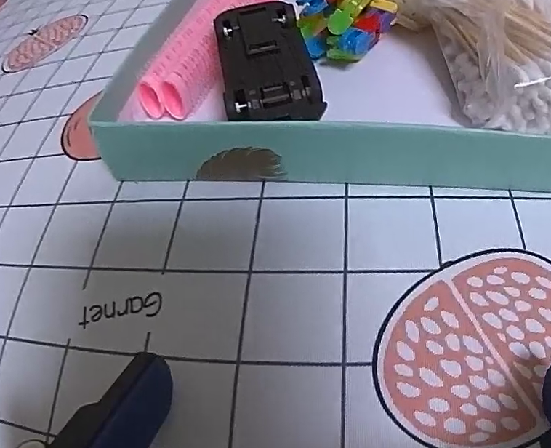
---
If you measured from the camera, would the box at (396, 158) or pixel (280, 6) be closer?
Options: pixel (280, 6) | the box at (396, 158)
the box at (396, 158)

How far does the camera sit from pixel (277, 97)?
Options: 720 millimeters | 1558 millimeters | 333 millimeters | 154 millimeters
154 millimeters

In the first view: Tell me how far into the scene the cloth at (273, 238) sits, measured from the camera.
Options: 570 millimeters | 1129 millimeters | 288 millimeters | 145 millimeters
145 millimeters

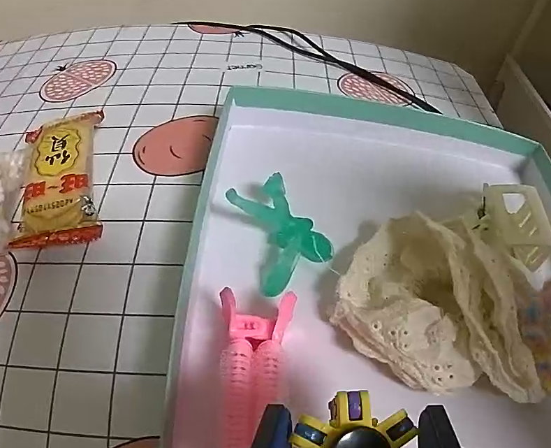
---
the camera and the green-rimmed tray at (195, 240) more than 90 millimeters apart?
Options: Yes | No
Yes

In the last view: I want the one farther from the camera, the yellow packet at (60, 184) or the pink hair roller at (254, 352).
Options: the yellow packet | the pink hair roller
the yellow packet

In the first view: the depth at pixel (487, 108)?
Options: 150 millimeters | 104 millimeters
150 millimeters

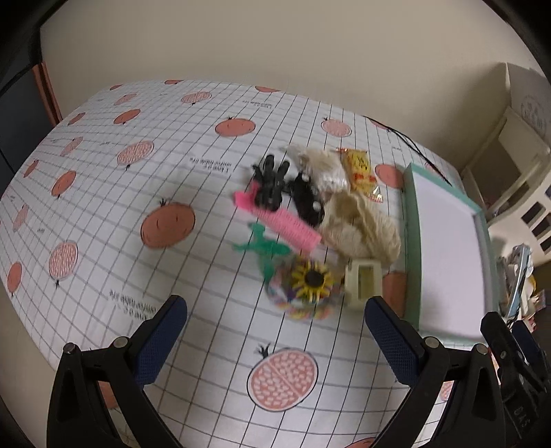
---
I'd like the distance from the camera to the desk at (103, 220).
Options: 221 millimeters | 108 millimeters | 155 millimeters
221 millimeters

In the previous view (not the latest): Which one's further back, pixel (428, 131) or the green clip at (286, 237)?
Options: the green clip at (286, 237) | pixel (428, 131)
pixel (428, 131)

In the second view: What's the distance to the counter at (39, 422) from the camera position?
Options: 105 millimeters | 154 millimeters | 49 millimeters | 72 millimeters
154 millimeters

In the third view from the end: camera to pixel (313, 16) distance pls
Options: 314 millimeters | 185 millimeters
185 millimeters

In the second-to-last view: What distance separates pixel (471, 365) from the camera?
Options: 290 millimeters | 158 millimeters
158 millimeters

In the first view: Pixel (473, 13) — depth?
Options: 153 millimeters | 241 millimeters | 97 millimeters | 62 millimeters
153 millimeters

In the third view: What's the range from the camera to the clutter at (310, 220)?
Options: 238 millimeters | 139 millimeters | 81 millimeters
238 millimeters

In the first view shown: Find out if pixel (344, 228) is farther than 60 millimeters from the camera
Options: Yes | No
Yes

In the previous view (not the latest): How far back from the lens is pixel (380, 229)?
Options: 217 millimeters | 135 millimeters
217 millimeters

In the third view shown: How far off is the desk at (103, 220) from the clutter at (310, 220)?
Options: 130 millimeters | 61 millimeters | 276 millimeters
276 millimeters

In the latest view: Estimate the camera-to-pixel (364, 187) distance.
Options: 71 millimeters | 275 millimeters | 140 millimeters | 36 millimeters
275 millimeters

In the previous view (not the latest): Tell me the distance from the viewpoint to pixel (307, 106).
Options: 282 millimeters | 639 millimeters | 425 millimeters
282 millimeters

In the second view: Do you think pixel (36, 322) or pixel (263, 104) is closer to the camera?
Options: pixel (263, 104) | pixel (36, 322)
pixel (36, 322)

